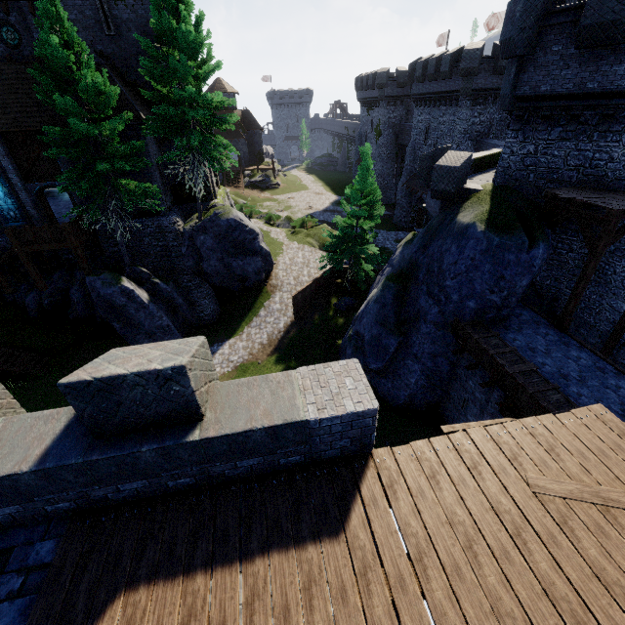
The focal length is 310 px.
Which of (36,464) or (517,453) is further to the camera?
(517,453)

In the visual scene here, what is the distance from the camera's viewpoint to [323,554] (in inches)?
144

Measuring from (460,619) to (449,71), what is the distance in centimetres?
3633

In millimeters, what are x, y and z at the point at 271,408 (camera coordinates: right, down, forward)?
(-544, 1290, 4191)

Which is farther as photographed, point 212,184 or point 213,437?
point 212,184

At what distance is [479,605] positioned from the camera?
127 inches

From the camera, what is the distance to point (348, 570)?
3520 mm

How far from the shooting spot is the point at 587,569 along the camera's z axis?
3436mm

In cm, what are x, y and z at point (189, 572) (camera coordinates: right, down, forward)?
(-140, 297, 357)

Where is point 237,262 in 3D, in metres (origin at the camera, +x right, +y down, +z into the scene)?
(-5.42, -3.65, 22.66)

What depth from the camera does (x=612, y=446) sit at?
4602mm

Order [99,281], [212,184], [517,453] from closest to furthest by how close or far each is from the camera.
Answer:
[517,453], [99,281], [212,184]

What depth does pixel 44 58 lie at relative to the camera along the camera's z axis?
1430cm

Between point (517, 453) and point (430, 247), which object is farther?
point (430, 247)

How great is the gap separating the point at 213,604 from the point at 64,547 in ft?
6.74

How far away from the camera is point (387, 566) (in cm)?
353

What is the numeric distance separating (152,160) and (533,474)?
79.7 feet

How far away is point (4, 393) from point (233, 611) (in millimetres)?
4419

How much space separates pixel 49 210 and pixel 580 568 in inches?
1128

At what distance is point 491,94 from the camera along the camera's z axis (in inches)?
1091

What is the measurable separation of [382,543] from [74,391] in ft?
12.9

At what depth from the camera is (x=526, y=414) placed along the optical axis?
10.9 meters

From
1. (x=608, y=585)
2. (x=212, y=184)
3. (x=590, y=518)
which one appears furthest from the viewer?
(x=212, y=184)
